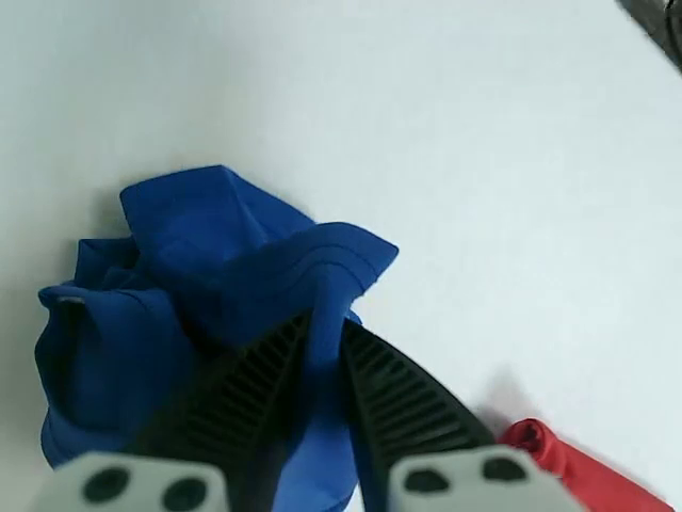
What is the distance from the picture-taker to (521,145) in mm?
284

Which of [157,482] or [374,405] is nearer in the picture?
[157,482]

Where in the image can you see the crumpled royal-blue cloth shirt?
[214,277]

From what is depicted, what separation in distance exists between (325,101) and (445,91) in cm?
7.0

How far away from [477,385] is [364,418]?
0.20m

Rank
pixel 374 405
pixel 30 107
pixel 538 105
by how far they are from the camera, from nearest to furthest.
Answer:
1. pixel 374 405
2. pixel 30 107
3. pixel 538 105

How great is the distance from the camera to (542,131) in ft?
0.94

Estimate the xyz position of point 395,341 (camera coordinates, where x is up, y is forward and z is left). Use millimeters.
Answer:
(-48, 271, -25)

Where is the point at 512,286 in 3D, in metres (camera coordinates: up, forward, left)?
(-0.018, 0.284, -0.095)

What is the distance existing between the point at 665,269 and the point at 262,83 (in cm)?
26.8

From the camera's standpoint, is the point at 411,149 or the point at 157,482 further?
the point at 411,149

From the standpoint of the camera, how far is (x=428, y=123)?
273 millimetres

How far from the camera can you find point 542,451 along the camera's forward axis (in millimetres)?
253

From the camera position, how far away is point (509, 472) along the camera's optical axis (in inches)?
3.03

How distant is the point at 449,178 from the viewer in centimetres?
27.6

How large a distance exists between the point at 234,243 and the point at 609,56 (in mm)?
251

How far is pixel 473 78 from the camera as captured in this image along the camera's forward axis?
27.7 centimetres

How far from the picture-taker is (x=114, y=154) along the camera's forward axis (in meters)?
0.24
